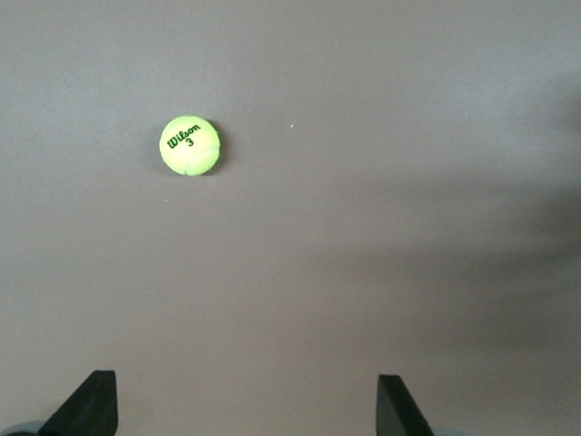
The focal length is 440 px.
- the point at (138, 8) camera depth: 52.2cm.
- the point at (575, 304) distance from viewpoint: 59.4cm.
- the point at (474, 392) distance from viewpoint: 61.3cm.
